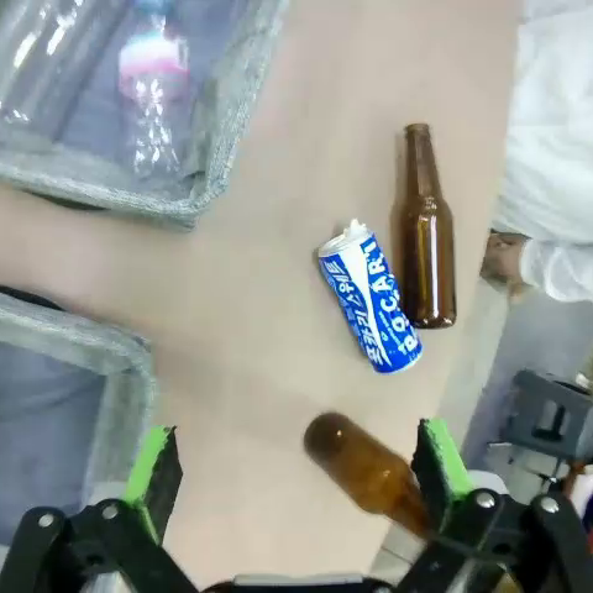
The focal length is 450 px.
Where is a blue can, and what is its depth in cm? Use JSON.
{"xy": [353, 264], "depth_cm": 35.9}
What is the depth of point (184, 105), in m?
0.286
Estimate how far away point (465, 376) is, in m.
1.628
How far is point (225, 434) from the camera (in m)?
0.388
